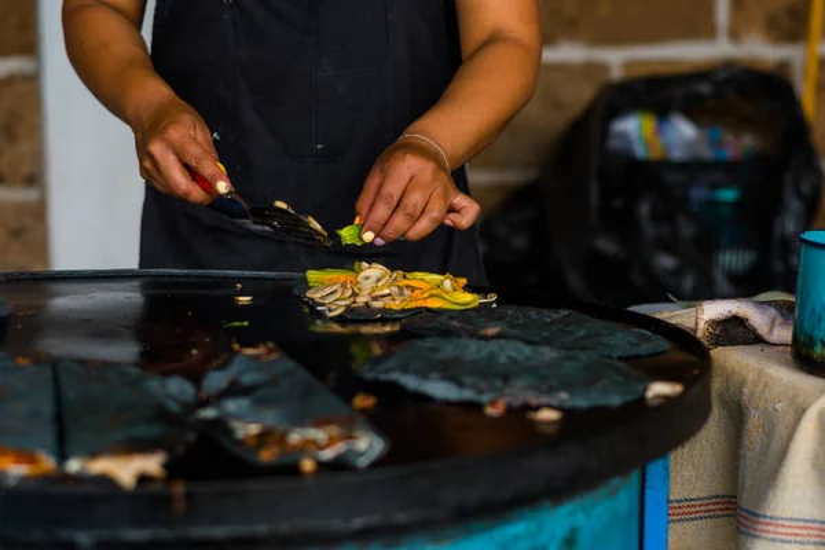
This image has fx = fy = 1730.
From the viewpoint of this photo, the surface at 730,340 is 1.55 metres away.
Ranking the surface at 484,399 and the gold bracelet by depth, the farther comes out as the gold bracelet.
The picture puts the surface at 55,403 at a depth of 1.24 metres.
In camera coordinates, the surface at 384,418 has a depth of 1.25 metres.
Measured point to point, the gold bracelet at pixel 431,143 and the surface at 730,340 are 0.36 metres apart.
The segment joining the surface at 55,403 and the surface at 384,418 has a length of 0.24 metres.
